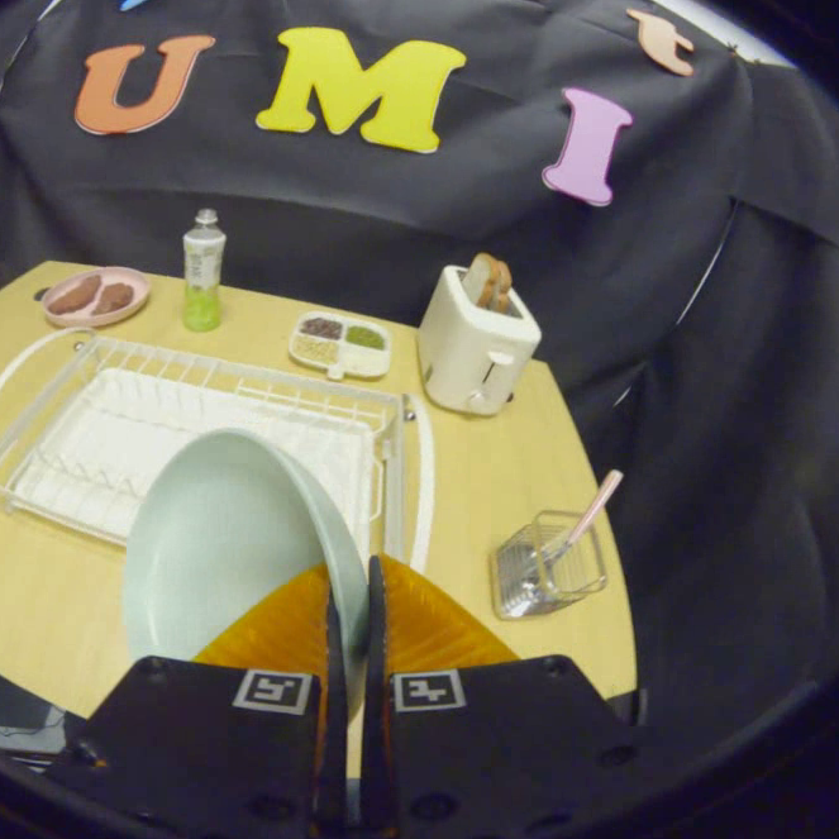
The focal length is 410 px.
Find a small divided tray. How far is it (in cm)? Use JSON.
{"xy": [341, 344], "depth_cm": 67.5}
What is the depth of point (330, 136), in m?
0.596
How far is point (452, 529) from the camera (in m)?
0.440
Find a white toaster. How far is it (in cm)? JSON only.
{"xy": [476, 342], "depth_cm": 52.7}
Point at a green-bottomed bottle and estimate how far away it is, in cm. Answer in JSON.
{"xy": [203, 271], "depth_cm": 54.0}
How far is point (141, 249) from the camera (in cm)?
73.9
